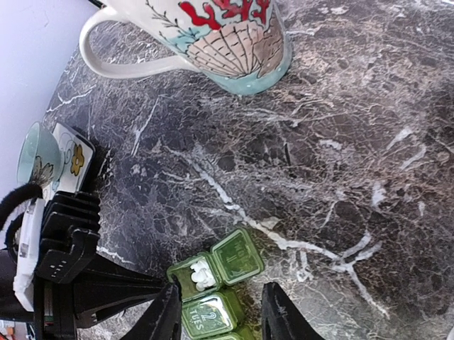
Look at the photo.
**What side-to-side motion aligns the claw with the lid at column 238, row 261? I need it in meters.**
0.011 m to the right

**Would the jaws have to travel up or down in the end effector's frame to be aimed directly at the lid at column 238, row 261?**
down

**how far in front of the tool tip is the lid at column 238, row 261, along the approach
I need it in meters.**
0.043 m

